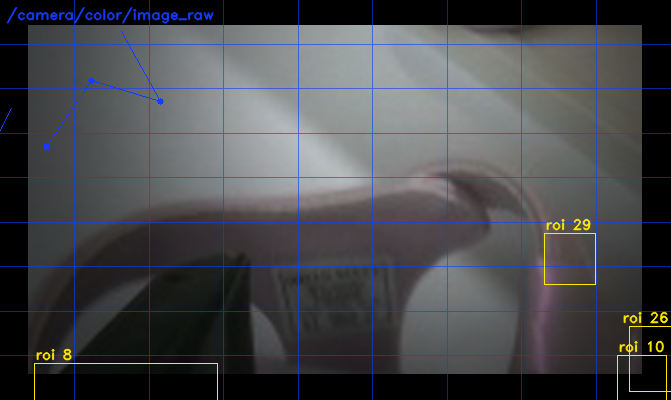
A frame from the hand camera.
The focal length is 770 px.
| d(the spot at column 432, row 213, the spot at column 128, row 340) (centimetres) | 5.5 |
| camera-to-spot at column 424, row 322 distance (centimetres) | 16.5 |
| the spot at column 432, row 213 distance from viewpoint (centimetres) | 11.7 |
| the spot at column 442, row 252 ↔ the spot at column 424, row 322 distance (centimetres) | 4.5 |
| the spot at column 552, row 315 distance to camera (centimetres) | 8.6 |
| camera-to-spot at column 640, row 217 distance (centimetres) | 18.5 |
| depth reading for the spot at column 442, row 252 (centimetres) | 12.4 |
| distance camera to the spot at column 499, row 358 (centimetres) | 16.0 |
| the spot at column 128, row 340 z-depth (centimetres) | 7.6 |
